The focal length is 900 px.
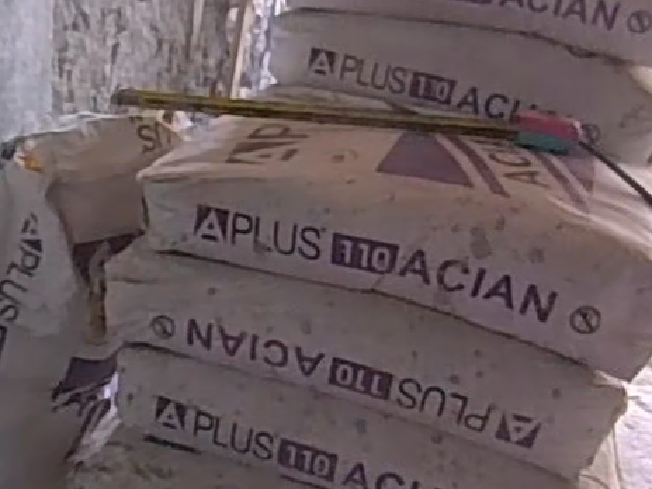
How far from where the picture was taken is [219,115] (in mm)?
1186

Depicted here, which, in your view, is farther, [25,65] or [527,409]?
[25,65]

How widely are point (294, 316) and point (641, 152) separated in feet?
1.985

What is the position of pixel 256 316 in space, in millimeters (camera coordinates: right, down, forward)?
(-76, 79, 975)

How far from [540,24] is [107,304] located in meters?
0.709

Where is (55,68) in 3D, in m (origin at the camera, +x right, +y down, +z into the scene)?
(-0.777, -0.507, 2.565)

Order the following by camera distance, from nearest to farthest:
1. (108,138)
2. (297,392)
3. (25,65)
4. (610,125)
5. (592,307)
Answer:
(592,307), (297,392), (108,138), (610,125), (25,65)

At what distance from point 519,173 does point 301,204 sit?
25.0 cm

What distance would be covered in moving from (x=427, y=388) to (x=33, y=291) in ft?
1.715

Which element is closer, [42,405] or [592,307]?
[592,307]

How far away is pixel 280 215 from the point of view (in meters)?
0.929

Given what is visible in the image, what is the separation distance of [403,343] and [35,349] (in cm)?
49.7

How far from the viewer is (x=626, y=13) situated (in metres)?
1.232

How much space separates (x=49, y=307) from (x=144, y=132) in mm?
251

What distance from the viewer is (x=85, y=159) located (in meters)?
1.087

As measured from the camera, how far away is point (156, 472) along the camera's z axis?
41.86 inches

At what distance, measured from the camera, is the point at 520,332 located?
0.906 metres

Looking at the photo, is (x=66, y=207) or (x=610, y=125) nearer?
(x=66, y=207)

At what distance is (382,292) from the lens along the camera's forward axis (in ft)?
3.044

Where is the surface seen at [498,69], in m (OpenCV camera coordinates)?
(0.248, -0.252, 1.293)

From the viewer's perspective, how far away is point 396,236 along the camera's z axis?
90.6 cm

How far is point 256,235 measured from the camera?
943 millimetres

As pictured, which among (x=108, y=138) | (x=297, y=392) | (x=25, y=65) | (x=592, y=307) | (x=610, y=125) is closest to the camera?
(x=592, y=307)
